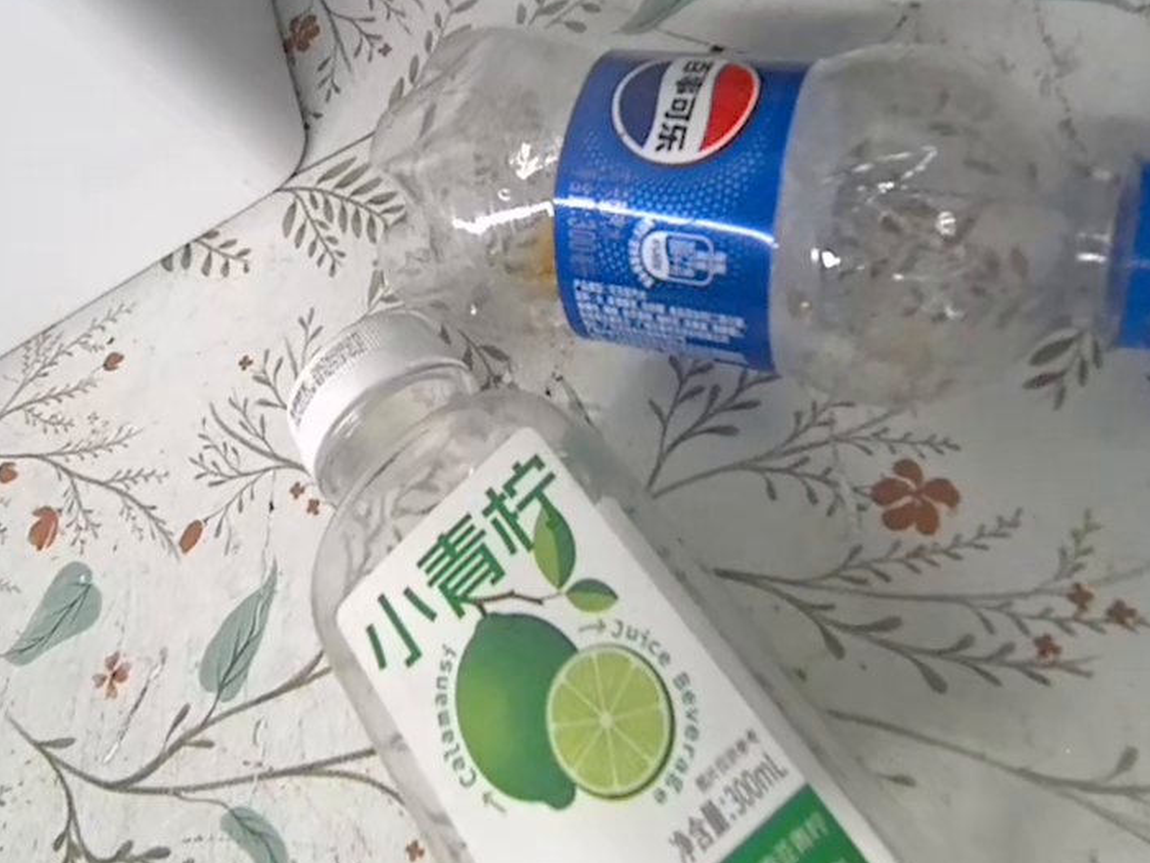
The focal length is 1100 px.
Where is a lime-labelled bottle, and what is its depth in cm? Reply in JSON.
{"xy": [599, 767], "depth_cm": 18.3}
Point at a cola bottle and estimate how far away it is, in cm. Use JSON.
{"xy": [768, 220], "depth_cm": 18.8}
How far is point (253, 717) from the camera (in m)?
0.261
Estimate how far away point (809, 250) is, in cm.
18.5
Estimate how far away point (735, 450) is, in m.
0.234
